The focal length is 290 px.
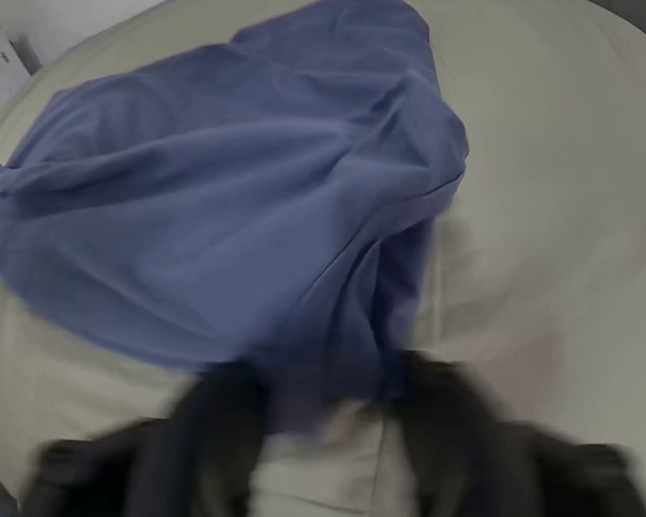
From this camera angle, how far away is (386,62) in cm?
22.9

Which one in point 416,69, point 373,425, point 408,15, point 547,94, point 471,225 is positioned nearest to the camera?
point 373,425

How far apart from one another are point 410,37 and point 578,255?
0.879 ft

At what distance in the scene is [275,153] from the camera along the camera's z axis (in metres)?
0.21

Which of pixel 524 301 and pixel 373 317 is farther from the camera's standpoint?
pixel 373 317

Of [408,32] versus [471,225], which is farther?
[408,32]

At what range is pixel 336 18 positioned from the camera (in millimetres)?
256

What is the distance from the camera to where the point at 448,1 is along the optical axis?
0.854 feet

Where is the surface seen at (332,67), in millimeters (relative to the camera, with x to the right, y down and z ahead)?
(7, -182, 239)

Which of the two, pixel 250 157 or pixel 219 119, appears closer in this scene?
pixel 250 157

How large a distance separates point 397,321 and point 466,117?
13.8 centimetres

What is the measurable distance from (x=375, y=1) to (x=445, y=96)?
0.19m

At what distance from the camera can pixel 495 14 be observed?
234 mm

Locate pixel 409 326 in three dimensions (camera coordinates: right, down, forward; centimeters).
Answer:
(4.3, 3.5, 13.9)

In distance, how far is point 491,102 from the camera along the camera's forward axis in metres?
0.17

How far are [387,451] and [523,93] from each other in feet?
0.82

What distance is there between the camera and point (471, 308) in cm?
11.8

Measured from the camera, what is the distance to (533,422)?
92 millimetres

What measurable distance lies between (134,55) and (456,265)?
1.741 feet

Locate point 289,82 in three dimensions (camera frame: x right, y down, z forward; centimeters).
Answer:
(-3.3, -16.6, 24.3)

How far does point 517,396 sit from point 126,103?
481mm

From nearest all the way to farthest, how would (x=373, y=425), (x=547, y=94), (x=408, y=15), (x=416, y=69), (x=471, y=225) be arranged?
1. (x=373, y=425)
2. (x=471, y=225)
3. (x=547, y=94)
4. (x=416, y=69)
5. (x=408, y=15)

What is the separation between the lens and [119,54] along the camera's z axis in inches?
14.04
